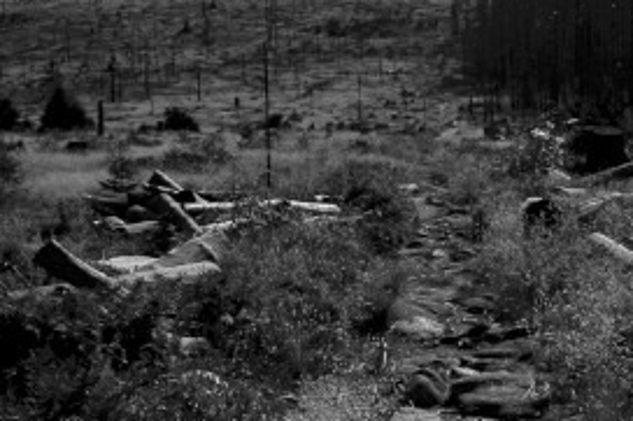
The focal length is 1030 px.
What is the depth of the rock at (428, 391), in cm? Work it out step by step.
Opposite edges: (402, 390), (449, 390)
Physical span ≈ 34.4 cm
Apparent span = 449 - 402 = 47 px
Depth = focal length · physical span / apparent span = 1030 · 34.4 / 47 = 753.9 cm
